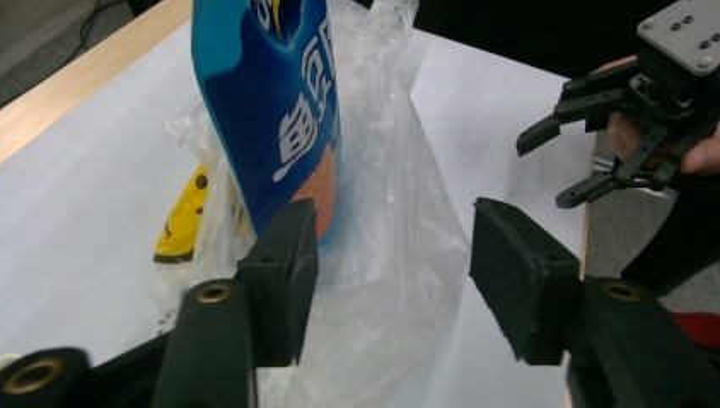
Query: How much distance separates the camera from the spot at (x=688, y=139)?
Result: About 25.3 cm
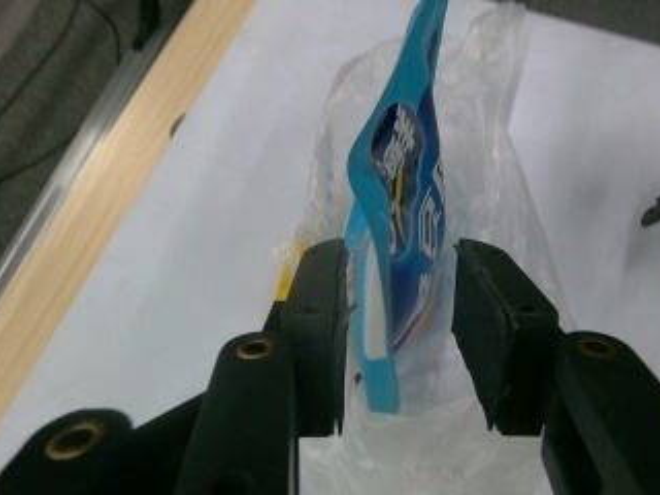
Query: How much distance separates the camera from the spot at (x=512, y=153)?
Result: About 37.0 cm
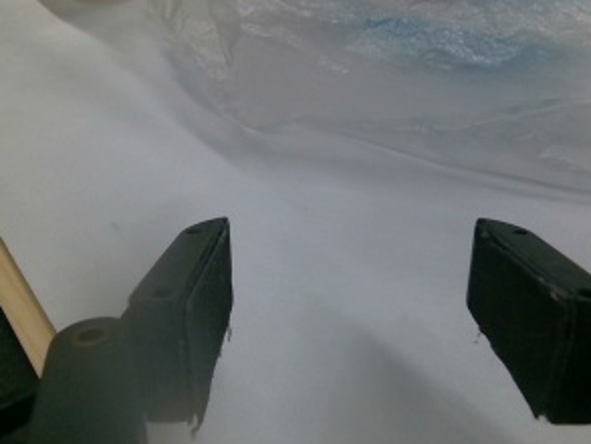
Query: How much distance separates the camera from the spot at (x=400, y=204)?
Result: About 17.3 cm
